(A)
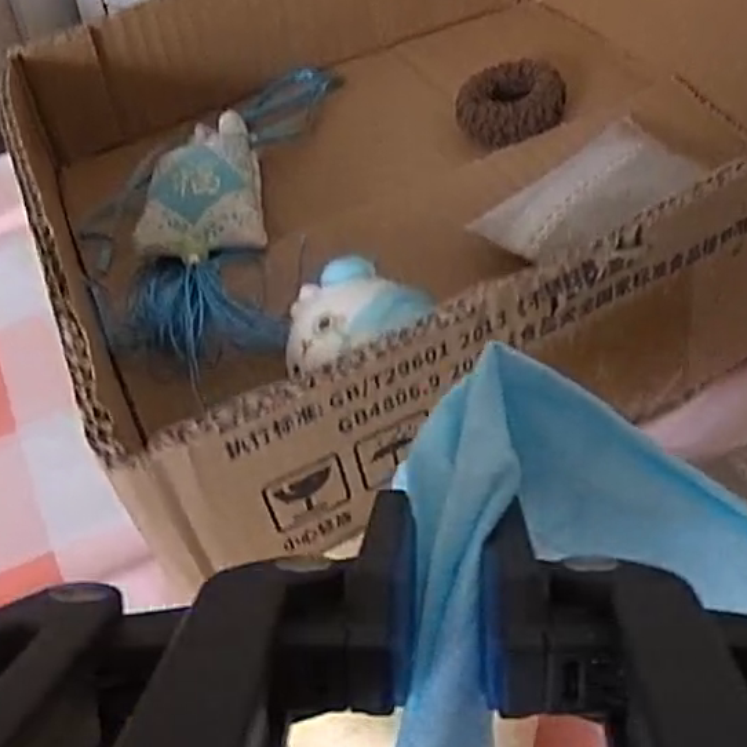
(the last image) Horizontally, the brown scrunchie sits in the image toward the right.
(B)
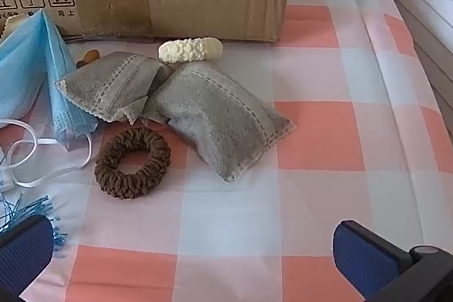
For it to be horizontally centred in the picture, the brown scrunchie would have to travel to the right.
